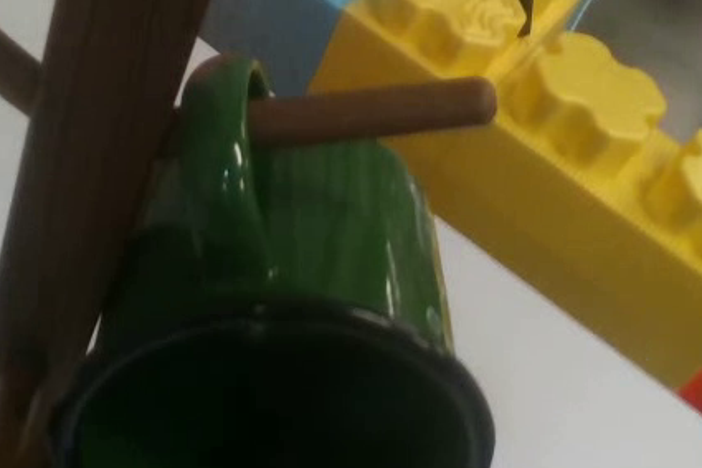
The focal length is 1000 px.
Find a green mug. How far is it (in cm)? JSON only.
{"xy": [275, 268], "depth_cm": 18.7}
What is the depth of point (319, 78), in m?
0.928
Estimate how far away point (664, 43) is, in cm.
211.0
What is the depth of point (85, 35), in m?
0.159
